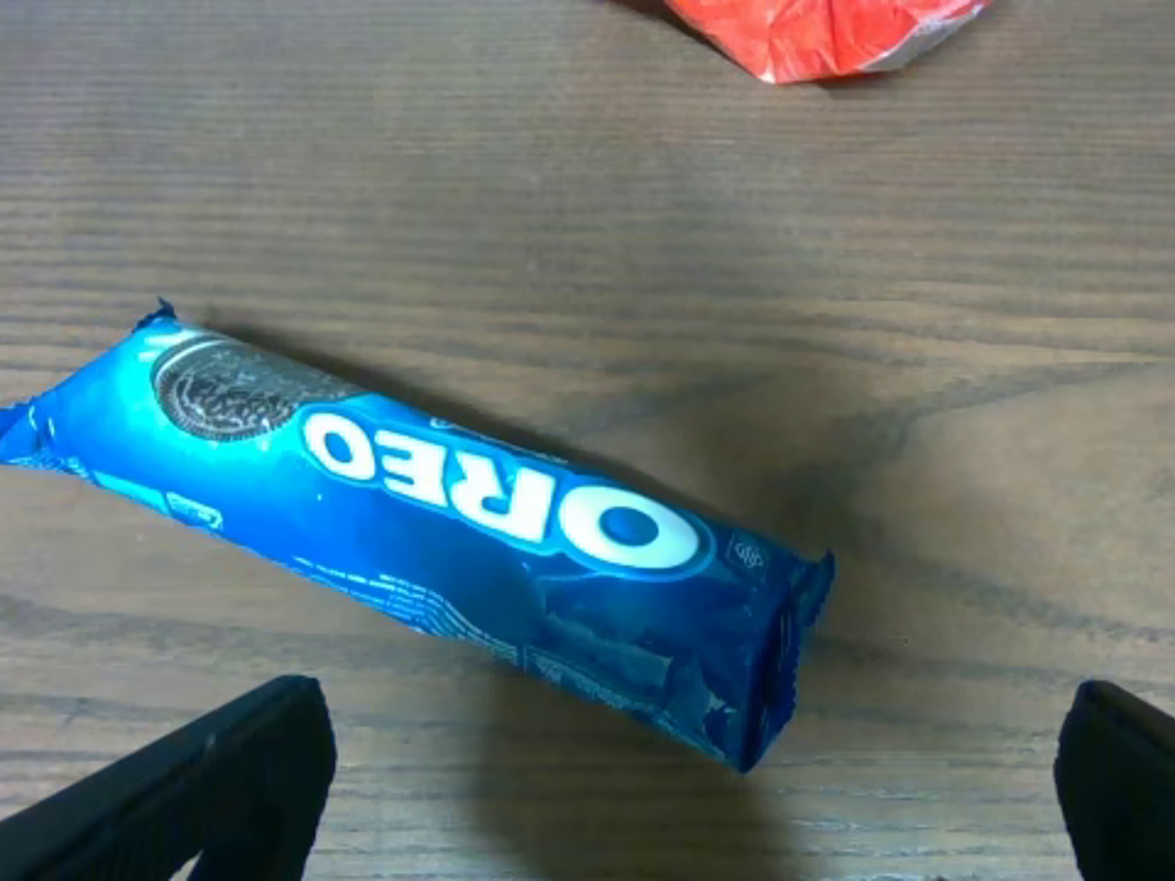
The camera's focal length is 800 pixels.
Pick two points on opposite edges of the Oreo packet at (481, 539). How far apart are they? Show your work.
True size ~ 16.9 cm
Edges: (76, 373), (794, 667)
Size in pixels = sqrt((794 - 76)**2 + (667 - 373)**2) = 776 px
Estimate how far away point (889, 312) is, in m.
0.22
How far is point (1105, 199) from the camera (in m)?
0.23
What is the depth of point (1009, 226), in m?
0.23
